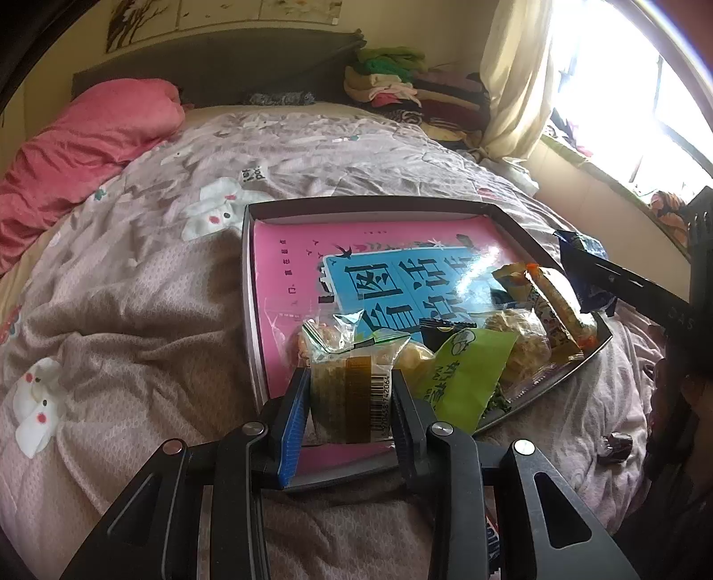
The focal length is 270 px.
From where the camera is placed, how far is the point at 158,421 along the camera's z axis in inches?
4.78

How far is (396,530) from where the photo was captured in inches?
3.93

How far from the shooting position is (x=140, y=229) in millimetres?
220

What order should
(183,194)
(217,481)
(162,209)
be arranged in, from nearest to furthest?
(217,481) < (162,209) < (183,194)

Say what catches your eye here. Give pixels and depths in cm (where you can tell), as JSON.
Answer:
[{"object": "clear-wrapped cake", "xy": [350, 383]}, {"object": "bed", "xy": [134, 312], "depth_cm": 13.6}]

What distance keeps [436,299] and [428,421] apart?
0.145 m

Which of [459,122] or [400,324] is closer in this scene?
[400,324]

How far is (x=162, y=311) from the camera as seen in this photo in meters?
0.142

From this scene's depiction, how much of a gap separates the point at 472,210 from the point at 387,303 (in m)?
0.199

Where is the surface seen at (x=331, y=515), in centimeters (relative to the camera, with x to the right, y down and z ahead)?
(-0.9, 9.4, 9.6)

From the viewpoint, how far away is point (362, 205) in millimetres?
267

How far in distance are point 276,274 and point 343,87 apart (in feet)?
6.407

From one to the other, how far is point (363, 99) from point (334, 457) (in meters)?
1.817

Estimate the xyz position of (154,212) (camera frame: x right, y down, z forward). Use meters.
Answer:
(-0.228, -0.108, 0.247)

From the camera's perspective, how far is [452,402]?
11.7cm

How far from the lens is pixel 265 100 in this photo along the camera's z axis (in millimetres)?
1238

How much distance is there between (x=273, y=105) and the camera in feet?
4.102

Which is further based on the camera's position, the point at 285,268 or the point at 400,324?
the point at 285,268
